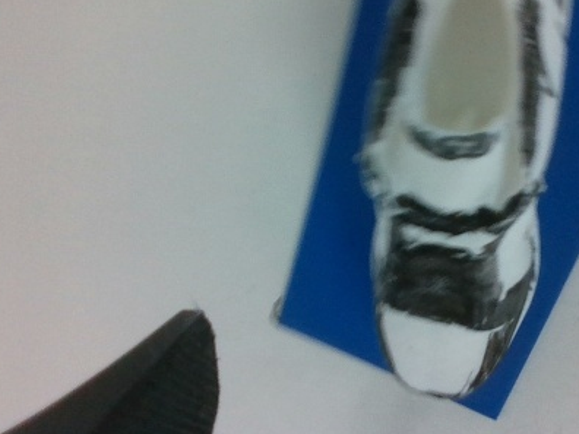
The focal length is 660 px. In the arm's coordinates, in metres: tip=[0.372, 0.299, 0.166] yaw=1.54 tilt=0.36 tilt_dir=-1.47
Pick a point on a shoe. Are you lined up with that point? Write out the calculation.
Shoe: at (458, 250)
Going straight down, the gripper lands at: (496, 202)
Offset right in the picture ≈ -0.010 m
Offset up in the picture ≈ -0.016 m
Picture right, in the arm's axes = (cos(yaw), sin(yaw)) = (cos(1.54), sin(1.54)) = (0.031, 1.000)
Picture up, in the arm's axes = (-sin(yaw), cos(yaw)) = (-1.000, 0.031)
Move = offset right × picture right + offset up × picture up = -0.010 × (0.031, 1.000) + (-0.016) × (-1.000, 0.031) = (0.016, -0.010) m
Target = tip + move = (0.372, 0.299) + (0.016, -0.010) = (0.388, 0.289) m
Distance to move = √(0.016² + (-0.010)²) = 0.019 m
Lined up (within 0.02 m)? 0.019 < 0.02, so yes
